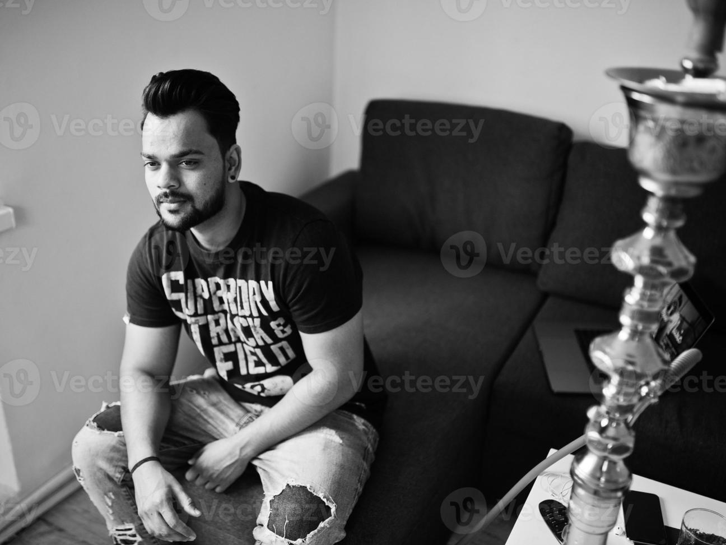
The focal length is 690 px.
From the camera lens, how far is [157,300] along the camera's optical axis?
4.65ft

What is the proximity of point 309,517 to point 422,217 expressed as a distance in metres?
1.26

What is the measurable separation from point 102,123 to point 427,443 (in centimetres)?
110

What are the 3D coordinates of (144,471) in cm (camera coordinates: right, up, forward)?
(-42, -38, 130)

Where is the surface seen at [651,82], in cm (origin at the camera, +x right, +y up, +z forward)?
(26, 17, 62)

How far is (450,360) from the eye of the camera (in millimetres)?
1781

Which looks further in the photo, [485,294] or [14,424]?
[485,294]

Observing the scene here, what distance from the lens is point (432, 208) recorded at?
2247 mm

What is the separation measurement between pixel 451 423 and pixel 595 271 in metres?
0.72

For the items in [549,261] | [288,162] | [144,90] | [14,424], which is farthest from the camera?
[288,162]

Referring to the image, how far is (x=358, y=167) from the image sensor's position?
2558 millimetres

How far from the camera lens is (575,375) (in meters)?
1.67

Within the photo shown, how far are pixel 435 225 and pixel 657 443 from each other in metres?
0.99

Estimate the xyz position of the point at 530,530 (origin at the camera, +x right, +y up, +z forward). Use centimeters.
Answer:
(28, -43, 115)

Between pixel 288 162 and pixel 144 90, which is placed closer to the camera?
pixel 144 90

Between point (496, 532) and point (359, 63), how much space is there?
5.62ft

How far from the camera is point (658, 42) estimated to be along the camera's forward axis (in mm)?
2109

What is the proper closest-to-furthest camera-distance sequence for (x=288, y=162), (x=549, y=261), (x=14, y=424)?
1. (x=14, y=424)
2. (x=549, y=261)
3. (x=288, y=162)

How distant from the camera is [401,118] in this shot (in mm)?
2302

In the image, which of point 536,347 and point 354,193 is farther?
point 354,193

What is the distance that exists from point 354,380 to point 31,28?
3.33 ft

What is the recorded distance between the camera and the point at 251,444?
4.39 ft

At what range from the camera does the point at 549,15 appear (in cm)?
221
